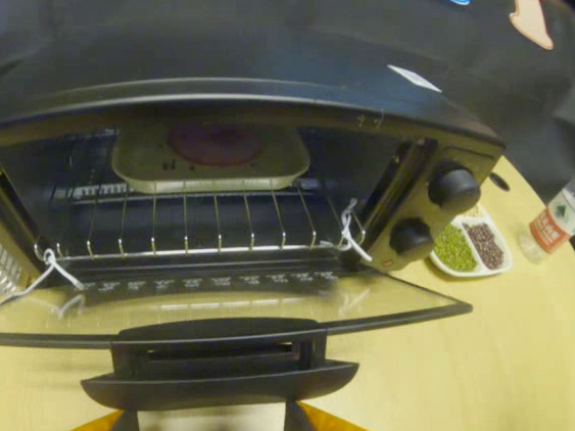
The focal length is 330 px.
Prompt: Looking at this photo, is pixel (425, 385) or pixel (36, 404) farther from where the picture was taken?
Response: Pixel (425, 385), I'd say.

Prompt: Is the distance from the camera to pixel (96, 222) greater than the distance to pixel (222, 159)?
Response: no

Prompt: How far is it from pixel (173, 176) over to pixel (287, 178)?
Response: Straight line: 90mm.

